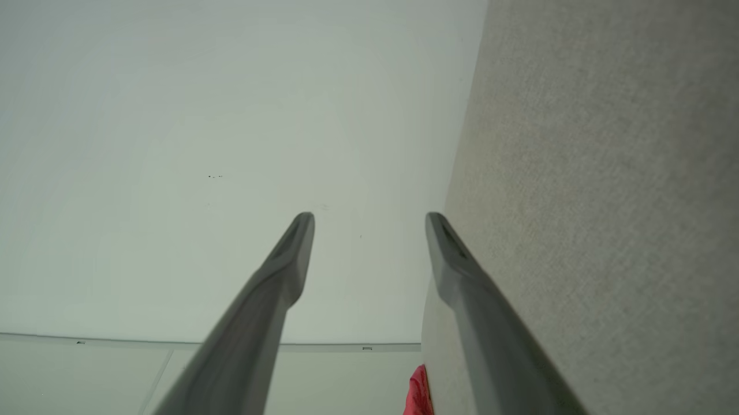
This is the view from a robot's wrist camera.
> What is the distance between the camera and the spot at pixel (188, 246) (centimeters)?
around 80.7 centimeters
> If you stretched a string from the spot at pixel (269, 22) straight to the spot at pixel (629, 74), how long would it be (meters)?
around 0.523 meters
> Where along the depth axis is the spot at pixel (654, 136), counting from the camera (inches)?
around 4.9 inches
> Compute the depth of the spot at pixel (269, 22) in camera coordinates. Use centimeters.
around 48.1 centimeters
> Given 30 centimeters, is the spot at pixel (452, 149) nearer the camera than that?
no
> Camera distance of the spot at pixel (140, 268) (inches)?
around 33.9 inches
